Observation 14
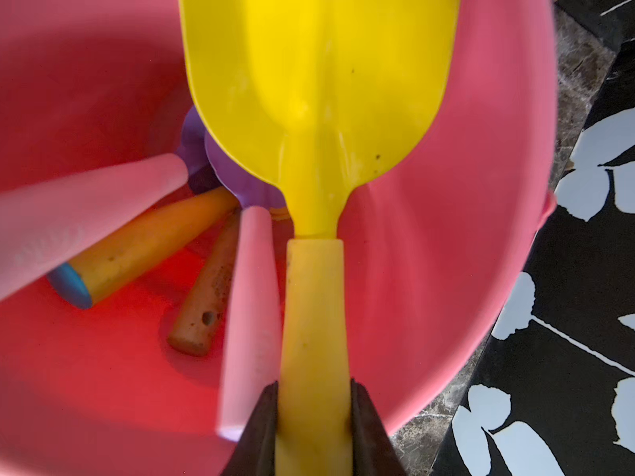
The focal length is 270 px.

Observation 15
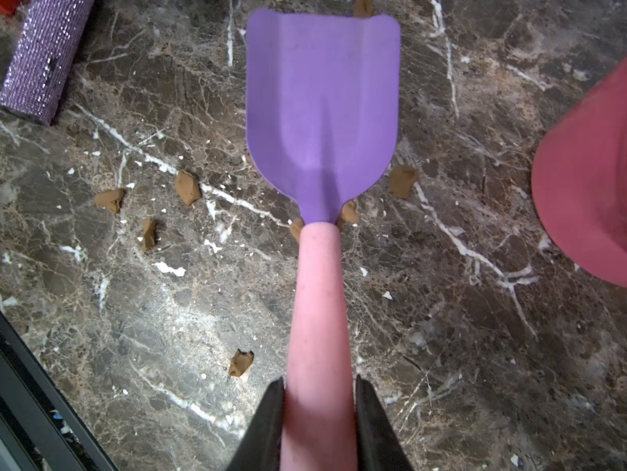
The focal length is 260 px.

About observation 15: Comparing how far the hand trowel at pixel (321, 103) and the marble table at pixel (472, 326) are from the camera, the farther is the marble table.
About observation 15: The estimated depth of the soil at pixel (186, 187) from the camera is 25.6 centimeters.
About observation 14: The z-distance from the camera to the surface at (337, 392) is 7.6 centimeters.
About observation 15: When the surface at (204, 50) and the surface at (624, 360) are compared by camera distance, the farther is the surface at (204, 50).
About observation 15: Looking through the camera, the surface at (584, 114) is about 18.1 centimeters away.
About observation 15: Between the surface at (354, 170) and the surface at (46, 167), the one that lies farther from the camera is the surface at (46, 167).
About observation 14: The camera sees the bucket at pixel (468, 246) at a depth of 11.3 centimeters.
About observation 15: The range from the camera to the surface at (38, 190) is 27.5 centimeters.
